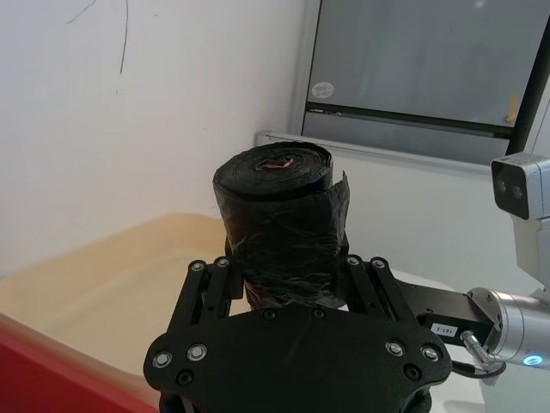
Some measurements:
Report the depth value at the surface at <76, 352>.
A: 261 millimeters
B: 542 millimeters

A: 261 millimeters

With the surface at <180, 372> as zero, what's the depth of the surface at <412, 212>?
A: 657 millimeters
B: 1173 millimeters

A: 657 millimeters

What distance separates the surface at <527, 135> from the camera?
A: 1620 millimeters
B: 873 millimeters

B: 873 millimeters

Distance of the surface at <186, 138> relative to the surface at <290, 197>?
A: 496 millimeters
B: 244 millimeters

A: 496 millimeters

What's the distance from my viewpoint to the surface at <157, 116>?
A: 238 millimeters
B: 515 millimeters

B: 515 millimeters

